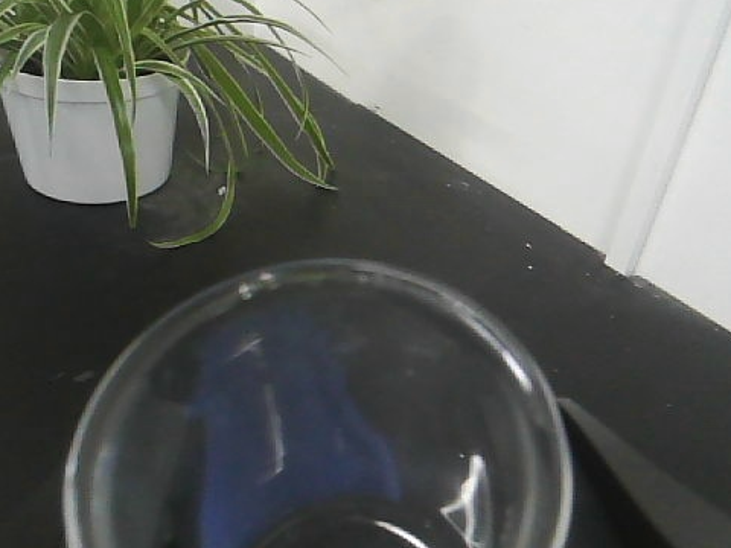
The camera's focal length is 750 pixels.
what is distance of the spot at (177,26) to the camera Answer: The photo places the spot at (177,26) at a depth of 685 millimetres.
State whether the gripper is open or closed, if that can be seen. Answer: Can't tell from this view
Please verify whether the lens is less than 93 millimetres from the spot at (308,507). Write 1 for yes and 0 for no. Answer: 0
Compare the depth of the point at (111,8) and the spot at (230,232). Which is farther? Answer: Measured from the camera, the farther of the point at (111,8) and the spot at (230,232) is the spot at (230,232).
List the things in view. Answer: Clear round object, potted plant, dark surface, white wall
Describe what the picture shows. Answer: A clear, round, transparent object with something blue visible through it is close to the camera above a dark surface, with a green and white striped leafy plant in a white pot behind it and a white wall to the right.
Find out if the spot at (8,288) is farther than 400 millimetres from the camera
Write 1 for yes and 0 for no. Answer: 1
